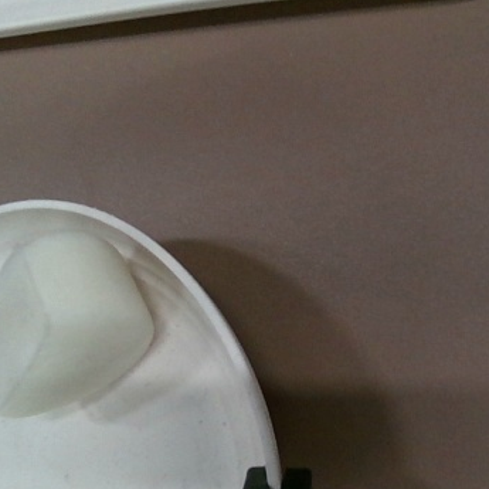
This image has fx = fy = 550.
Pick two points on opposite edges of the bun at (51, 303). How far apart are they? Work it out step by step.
Actual size ≈ 6.2 cm
Opposite edges: (30, 244), (86, 399)
Size in the image = √((86 - 30)² + (399 - 244)²) = 165 px
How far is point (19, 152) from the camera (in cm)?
25.3
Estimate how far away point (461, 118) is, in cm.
18.1
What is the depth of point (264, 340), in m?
0.199
